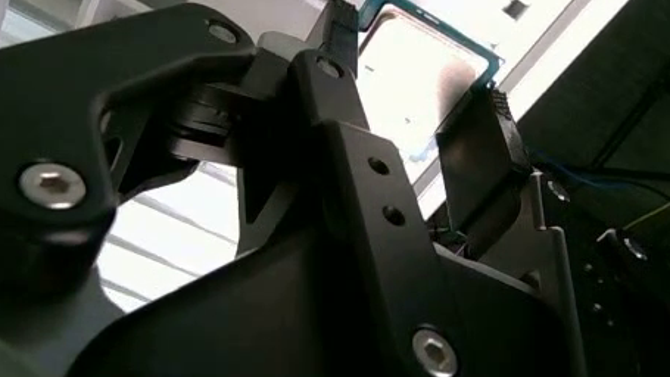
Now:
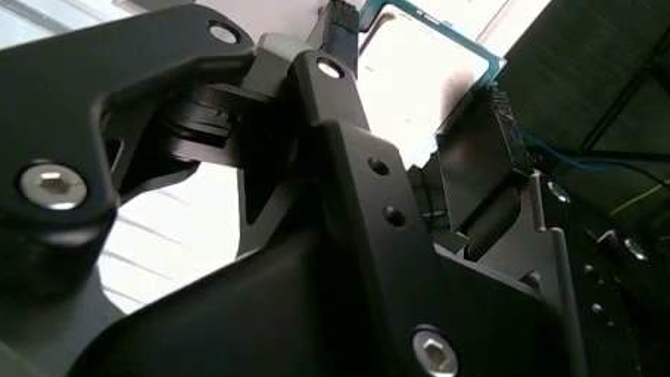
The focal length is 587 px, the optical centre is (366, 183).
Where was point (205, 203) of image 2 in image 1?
[187, 264]
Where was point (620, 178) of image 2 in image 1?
[632, 195]
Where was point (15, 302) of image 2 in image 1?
on the gripper
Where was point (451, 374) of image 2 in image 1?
on the gripper
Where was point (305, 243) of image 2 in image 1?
on the gripper
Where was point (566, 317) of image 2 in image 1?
on the gripper
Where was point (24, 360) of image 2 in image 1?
on the gripper
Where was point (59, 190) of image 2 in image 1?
on the gripper
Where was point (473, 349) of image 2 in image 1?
on the gripper
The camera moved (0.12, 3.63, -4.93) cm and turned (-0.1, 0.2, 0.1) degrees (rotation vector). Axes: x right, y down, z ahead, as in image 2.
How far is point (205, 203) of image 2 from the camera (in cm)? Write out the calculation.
Same point in image 1: (187, 264)
Lens distortion: small
Without the rotation = (187, 264) rotated by (0.1, -0.2, -0.1) degrees = (185, 263)
Disparity in y = 263 − 203 = 60 px
Pixels from centre = 263 − 183 = 80 px
Depth = (focal length × move down − pixels from centre × move ahead) / disparity = (587 × 3.63 − 80 × (-4.93)) / 60 = (2130.81 − (-394.4)) / 60 = 2525.21 / 60 = 42.1 cm
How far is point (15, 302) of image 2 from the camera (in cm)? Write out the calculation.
Same point in image 1: it moves with the camera, so can't triangulate
Depth by eye ≈ 6.4 cm
